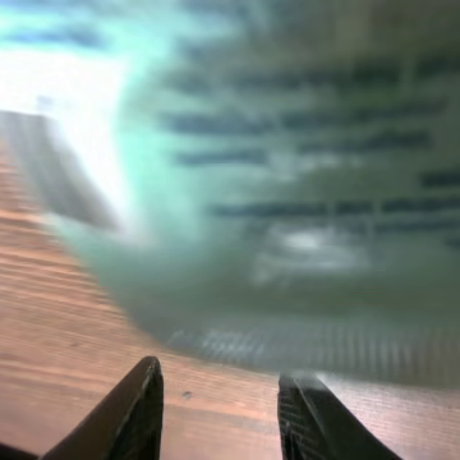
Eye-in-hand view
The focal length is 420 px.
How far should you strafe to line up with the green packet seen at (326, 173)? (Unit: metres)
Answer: right: 0.017 metres
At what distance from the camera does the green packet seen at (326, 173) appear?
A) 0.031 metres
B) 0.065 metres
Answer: B) 0.065 metres
